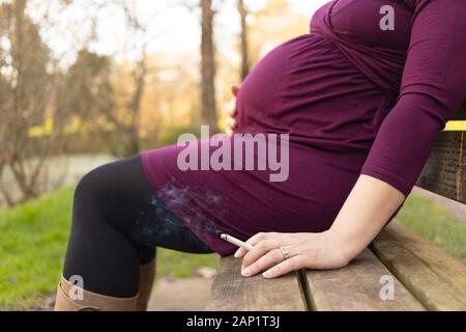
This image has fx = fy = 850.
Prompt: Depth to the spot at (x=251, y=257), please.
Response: 134.1 centimeters

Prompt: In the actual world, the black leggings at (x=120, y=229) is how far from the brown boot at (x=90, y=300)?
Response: 13.9 centimeters

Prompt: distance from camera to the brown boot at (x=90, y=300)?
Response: 149.7 centimeters

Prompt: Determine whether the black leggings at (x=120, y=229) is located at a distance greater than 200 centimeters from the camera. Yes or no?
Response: no

